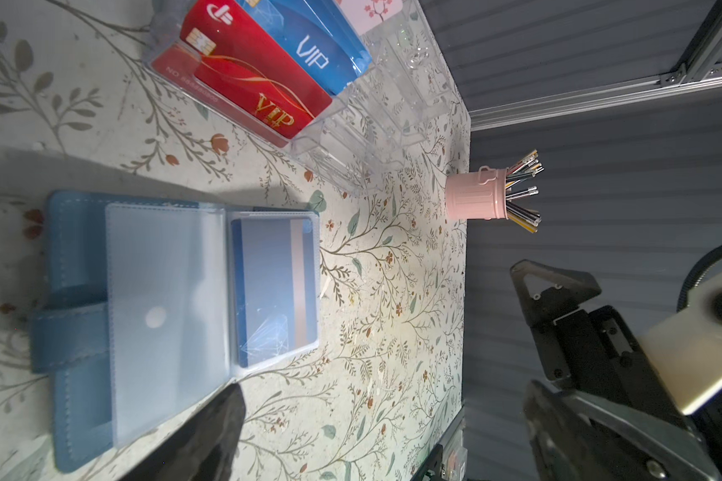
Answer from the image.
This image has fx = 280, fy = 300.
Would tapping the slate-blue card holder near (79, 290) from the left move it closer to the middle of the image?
yes
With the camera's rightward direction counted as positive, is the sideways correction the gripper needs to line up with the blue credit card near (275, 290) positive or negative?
negative
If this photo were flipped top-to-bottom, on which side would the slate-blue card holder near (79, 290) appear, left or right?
left
